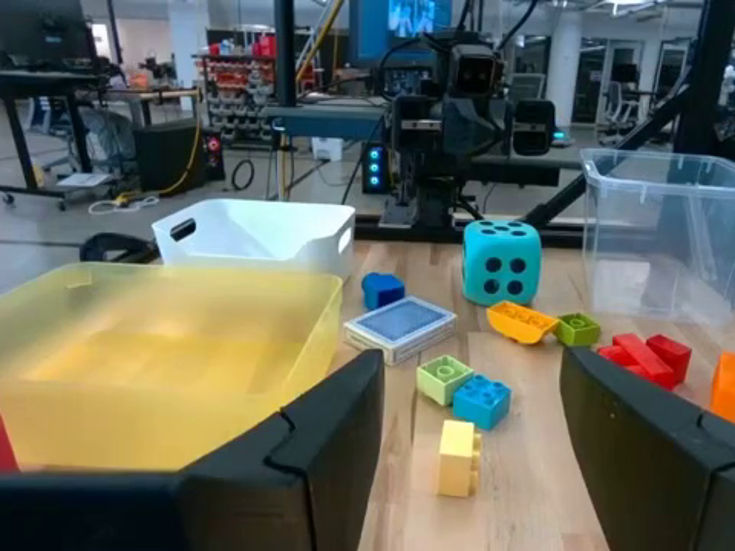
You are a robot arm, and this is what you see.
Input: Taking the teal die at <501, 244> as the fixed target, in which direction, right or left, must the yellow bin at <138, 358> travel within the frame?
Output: Right
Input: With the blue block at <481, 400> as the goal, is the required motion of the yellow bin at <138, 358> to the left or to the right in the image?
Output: Right
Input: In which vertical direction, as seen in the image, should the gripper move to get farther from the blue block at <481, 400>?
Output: Up
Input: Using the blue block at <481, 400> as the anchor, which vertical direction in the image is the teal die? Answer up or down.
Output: Up
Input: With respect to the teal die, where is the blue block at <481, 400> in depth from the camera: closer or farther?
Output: Closer
